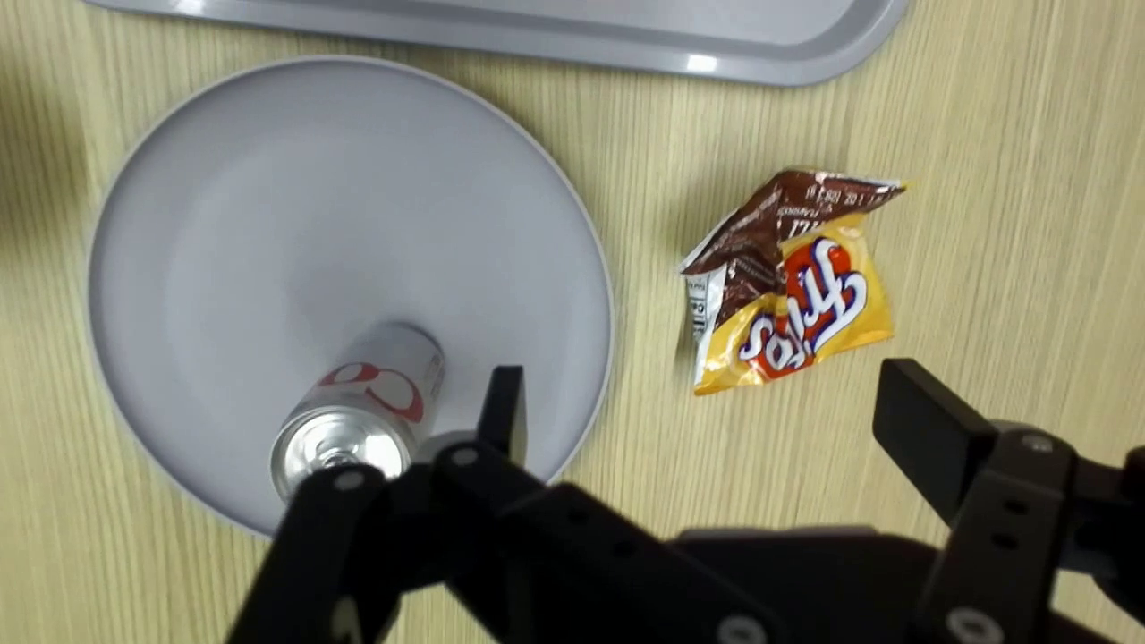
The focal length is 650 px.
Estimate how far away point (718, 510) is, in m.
0.393
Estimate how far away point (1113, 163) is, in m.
0.349
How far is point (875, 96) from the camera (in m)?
0.334
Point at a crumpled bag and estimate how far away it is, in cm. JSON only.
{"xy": [815, 303], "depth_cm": 33.9}
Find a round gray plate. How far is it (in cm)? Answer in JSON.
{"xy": [224, 196], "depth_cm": 32.5}
